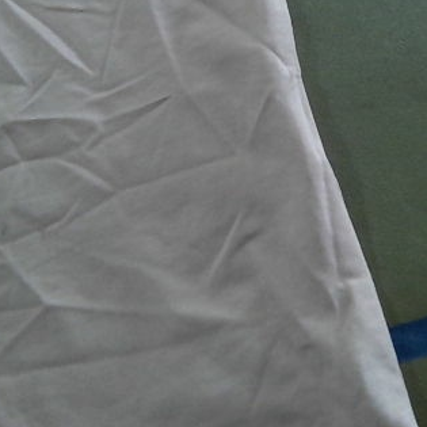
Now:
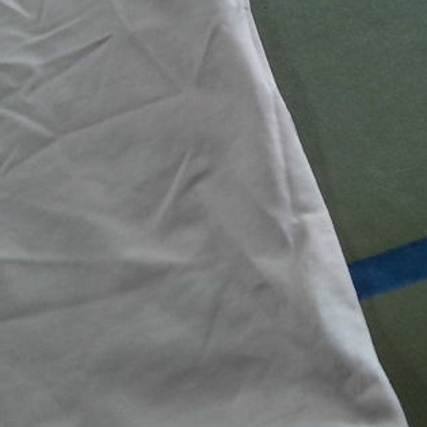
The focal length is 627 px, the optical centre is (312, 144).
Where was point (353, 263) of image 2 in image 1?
[394, 327]
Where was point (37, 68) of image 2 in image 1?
[99, 124]
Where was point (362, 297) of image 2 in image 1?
[402, 361]
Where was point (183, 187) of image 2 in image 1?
[235, 246]
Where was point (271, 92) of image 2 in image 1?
[320, 161]
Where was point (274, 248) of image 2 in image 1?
[320, 311]
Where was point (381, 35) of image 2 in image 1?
[425, 108]
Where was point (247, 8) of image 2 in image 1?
[298, 77]
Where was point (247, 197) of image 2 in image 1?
[295, 259]
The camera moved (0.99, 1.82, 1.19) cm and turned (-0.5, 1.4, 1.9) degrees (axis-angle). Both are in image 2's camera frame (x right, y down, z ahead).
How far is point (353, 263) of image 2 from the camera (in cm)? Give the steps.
Match in image 1: (394, 327)
Lens distortion: small
With the camera's turn undone = (394, 327) rotated by (0.5, -1.4, -1.9) degrees = (384, 318)
Disparity in y = 318 - 263 = 55 px
Pixels from centre = 318 - 144 = 174 px
Depth = (focal length · move down - pixels from centre · move ahead) / disparity = (627 · 1.82 - 174 · 1.19) / 55 = (1141.14 - 207.06) / 55 = 934.08 / 55 = 17.0 cm
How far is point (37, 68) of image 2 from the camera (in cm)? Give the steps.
Match in image 1: (99, 124)
Lens distortion: small
With the camera's turn undone = (99, 124) rotated by (0.5, -1.4, -1.9) degrees = (81, 126)
Disparity in y = 126 - 68 = 58 px
Pixels from centre = 126 - 144 = -18 px
Depth = (focal length · move down - pixels from centre · move ahead) / disparity = (627 · 1.82 - (-18) · 1.19) / 58 = (1141.14 - (-21.42)) / 58 = 1162.56 / 58 = 20.0 cm
